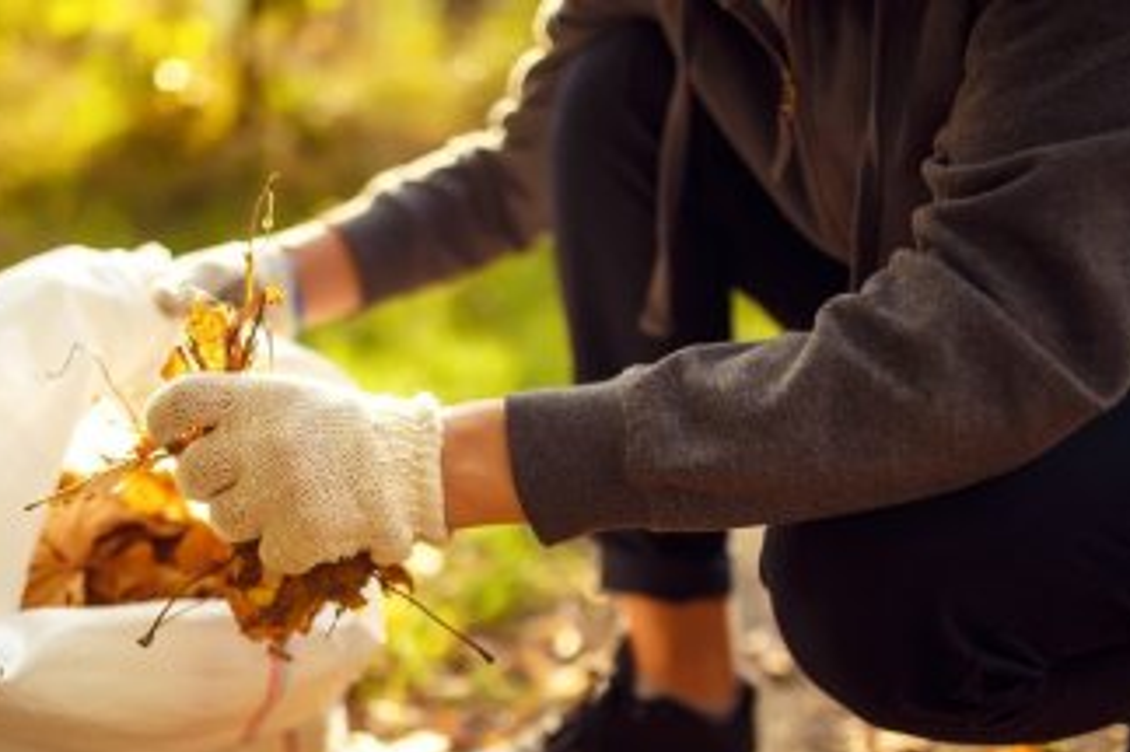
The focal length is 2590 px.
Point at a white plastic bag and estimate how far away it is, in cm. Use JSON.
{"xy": [5, 676], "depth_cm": 153.2}
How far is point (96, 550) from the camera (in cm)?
169.4
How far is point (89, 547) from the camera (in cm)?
169.1
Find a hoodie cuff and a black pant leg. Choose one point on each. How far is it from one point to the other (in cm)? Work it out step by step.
Hoodie cuff: at (571, 459), depth ≈ 143.4 cm
Black pant leg: at (624, 260), depth ≈ 180.1 cm
Offset across the image ≈ 15.8 cm
Depth offset = 180.1 - 143.4 = 36.7 cm
Straight-line distance = √(offset across the image² + depth offset²) = √(15.8² + 36.7²) = 40.0 cm
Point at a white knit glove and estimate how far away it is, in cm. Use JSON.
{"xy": [306, 466], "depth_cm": 140.5}
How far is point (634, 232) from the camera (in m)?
1.798
